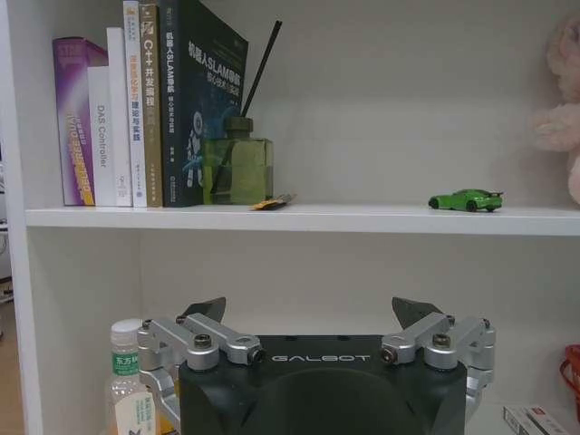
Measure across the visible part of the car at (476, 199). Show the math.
Real size ≈ 7.7 cm
Edge pixels: (430, 198), (502, 201)
Size in the image = √((502 − 430)² + (201 − 198)²) = 72 px
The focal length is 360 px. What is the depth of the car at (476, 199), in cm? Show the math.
Distance from the camera = focal length × real size / size in the image = 360 × 7.7 / 72 = 38.5 cm
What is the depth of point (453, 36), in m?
0.544
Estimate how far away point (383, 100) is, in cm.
56.6
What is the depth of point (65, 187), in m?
0.446
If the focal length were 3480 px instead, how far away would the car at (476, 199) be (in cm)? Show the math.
Distance from the camera = focal length × real size / size in the image = 3480 × 7.7 / 72 = 372.2 cm
